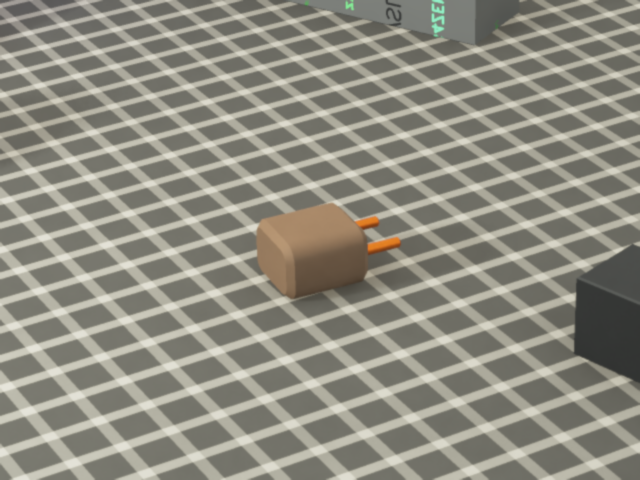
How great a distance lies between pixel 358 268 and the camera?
0.898m

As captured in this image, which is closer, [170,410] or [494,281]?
[170,410]

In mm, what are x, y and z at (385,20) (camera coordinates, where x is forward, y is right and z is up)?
(1119, 32, 106)

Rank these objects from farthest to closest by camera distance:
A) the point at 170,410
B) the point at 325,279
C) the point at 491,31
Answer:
the point at 491,31 > the point at 325,279 > the point at 170,410

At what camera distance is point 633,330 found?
831 mm

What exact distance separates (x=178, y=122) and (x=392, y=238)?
0.538 ft

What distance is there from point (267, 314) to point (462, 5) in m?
0.261

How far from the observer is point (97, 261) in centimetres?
92.7

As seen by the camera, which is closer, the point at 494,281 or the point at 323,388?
the point at 323,388

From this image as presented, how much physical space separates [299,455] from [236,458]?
22mm

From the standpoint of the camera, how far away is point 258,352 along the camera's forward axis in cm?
86.4

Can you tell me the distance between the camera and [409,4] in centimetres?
110.7

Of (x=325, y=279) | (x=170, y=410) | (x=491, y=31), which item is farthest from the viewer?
(x=491, y=31)

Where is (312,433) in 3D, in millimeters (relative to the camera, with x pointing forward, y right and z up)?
(817, -3, -68)

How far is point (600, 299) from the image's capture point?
83.7cm

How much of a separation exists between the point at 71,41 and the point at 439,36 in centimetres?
17.6

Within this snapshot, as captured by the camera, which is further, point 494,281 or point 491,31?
point 491,31

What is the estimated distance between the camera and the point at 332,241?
0.890 metres

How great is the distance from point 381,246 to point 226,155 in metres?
0.125

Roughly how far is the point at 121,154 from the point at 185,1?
166 millimetres

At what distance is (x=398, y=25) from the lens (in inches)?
43.96

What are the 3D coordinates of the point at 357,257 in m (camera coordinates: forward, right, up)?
(0.895, 0.014, -0.007)

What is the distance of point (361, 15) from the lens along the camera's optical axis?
1126 millimetres
